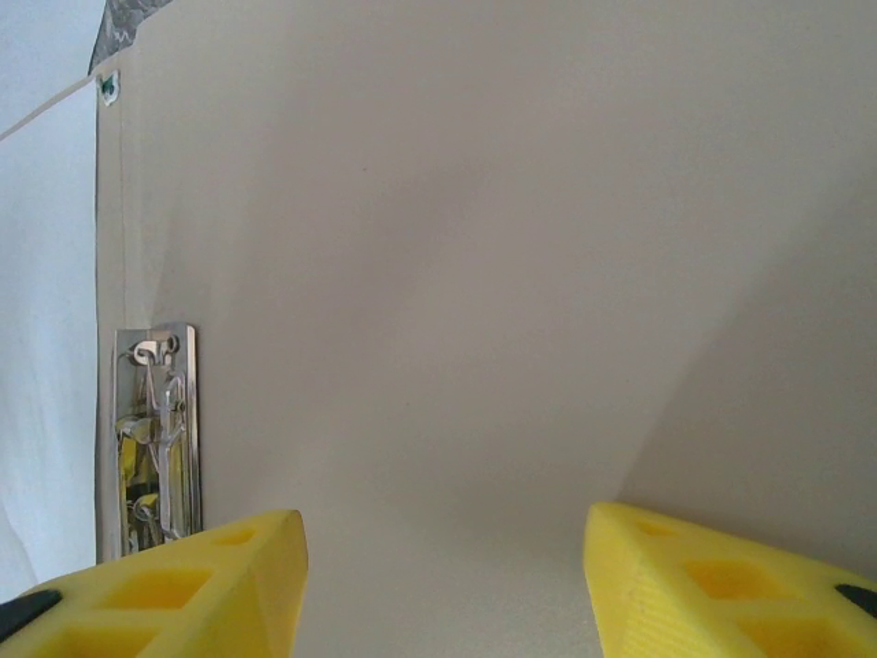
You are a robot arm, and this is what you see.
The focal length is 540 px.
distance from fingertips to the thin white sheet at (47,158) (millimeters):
267
